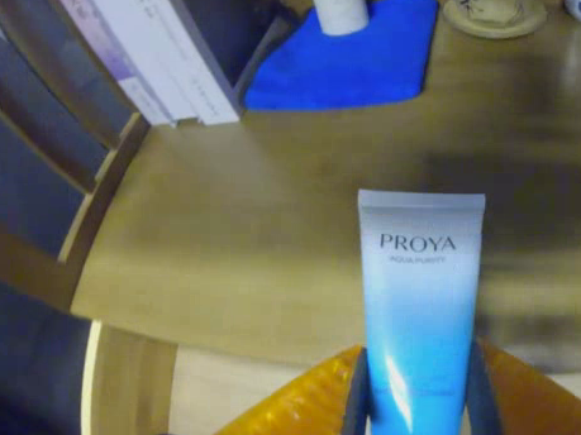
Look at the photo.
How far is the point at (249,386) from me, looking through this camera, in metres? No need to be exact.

Estimated at 0.32 m.

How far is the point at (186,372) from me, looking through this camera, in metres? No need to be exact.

Estimated at 0.35 m.

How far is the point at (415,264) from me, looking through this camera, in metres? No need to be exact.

Estimated at 0.12 m.

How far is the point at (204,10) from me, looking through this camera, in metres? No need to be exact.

Estimated at 0.25 m.

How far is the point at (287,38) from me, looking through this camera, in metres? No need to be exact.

Estimated at 0.33 m.

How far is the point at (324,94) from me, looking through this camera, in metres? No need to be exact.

Estimated at 0.28 m.

